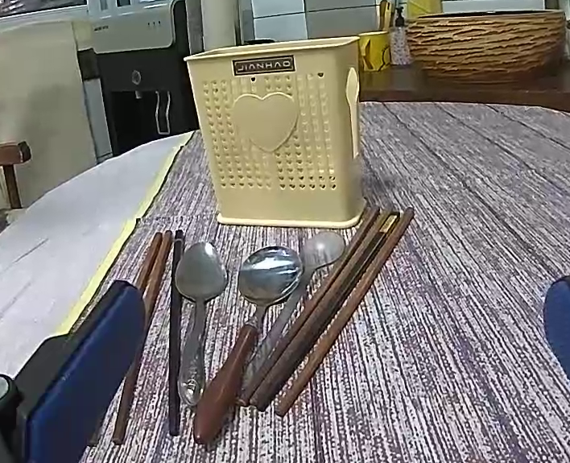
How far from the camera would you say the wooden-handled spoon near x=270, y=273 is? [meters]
About 0.331 meters.

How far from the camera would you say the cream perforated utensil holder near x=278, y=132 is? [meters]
About 0.400 meters.

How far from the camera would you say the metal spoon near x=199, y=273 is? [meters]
About 0.350 meters.

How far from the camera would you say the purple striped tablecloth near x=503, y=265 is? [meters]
About 0.325 meters.

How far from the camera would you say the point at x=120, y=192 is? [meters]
About 0.571 meters.

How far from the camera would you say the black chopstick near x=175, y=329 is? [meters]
About 0.312 meters.

